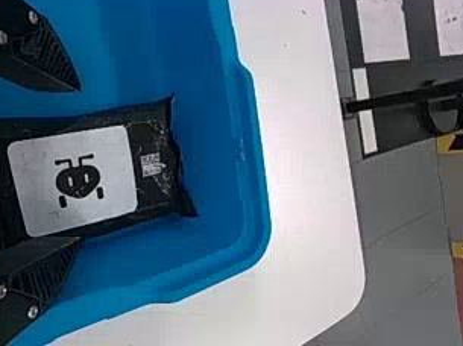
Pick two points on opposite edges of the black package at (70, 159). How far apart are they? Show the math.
Real span ≈ 7.1 cm
Edges: (63, 117), (83, 235)
Apparent span = sqrt((83 - 63)^2 + (235 - 117)^2) = 120 px
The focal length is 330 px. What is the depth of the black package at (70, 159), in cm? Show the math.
Depth = focal length * real span / apparent span = 330 * 7.1 / 120 = 19.5 cm
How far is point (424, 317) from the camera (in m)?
1.857
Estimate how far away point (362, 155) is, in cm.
160.5
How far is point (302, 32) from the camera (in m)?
0.327
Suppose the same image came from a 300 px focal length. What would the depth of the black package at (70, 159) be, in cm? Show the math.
Depth = focal length * real span / apparent span = 300 * 7.1 / 120 = 17.8 cm
